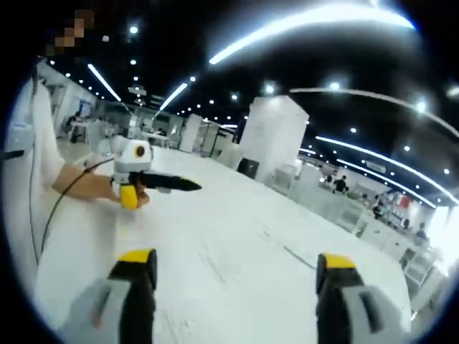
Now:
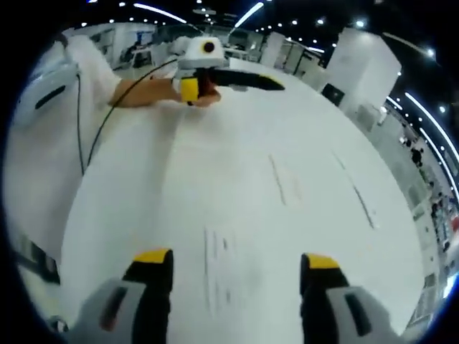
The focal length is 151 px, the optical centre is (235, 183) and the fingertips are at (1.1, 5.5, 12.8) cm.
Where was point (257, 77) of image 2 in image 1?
[179, 180]
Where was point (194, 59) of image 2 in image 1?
[128, 163]
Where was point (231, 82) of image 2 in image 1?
[157, 185]
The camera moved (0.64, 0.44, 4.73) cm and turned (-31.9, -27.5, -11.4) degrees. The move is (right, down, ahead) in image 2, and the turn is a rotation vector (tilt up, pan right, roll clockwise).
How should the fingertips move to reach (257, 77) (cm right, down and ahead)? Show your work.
In image 1: (179, 180)
Lens distortion: too large to triangulate
Depth by eye ≈ 21.2 cm
Right of the camera ≈ 3.8 cm
Down from the camera ≈ -18.4 cm
From the fingertips = (right, down, depth) - fingertips = (3.8, -18.4, 21.2) - (1.1, 5.5, 12.8) = (2.7, -23.9, 8.4) cm
If I closed now, would that point be between the fingertips? no
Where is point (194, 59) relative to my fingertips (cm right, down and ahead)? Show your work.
In image 1: (128, 163)
Lens distortion: too large to triangulate
Depth by eye ≈ 17.2 cm
Right of the camera ≈ -6.5 cm
Down from the camera ≈ -19.7 cm
From the fingertips = (right, down, depth) - fingertips = (-6.5, -19.7, 17.2) - (1.1, 5.5, 12.8) = (-7.6, -25.2, 4.4) cm
If I closed now, would that point be between the fingertips? no
